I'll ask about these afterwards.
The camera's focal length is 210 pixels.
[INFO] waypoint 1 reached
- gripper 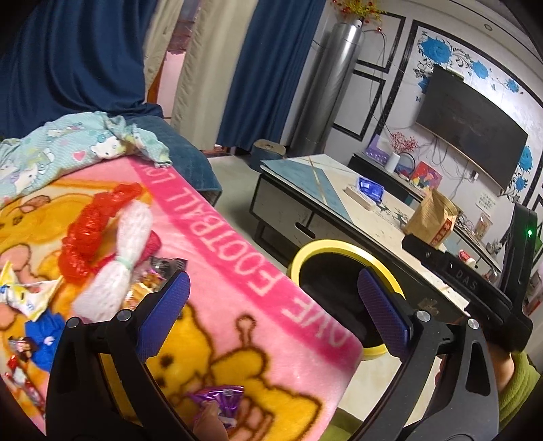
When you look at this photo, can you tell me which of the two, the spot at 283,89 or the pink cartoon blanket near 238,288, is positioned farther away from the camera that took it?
The spot at 283,89
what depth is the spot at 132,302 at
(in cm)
15.1 cm
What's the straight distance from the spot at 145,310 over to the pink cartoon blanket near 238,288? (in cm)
17.5 cm
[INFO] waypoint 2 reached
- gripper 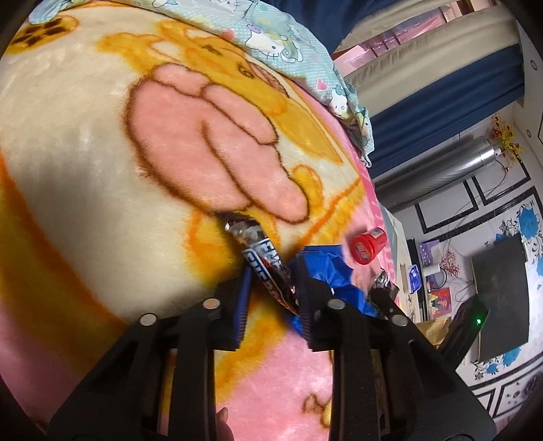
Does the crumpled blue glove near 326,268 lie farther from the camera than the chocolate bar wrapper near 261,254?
Yes
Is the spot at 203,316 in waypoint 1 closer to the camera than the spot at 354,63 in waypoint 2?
Yes
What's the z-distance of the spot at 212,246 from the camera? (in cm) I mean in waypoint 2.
11.0 cm
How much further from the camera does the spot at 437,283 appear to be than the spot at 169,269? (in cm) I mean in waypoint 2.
159.0 cm
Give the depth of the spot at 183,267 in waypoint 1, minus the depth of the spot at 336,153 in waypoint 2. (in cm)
-10.7 cm
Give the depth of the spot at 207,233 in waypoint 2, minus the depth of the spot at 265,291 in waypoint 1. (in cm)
-13.2 cm
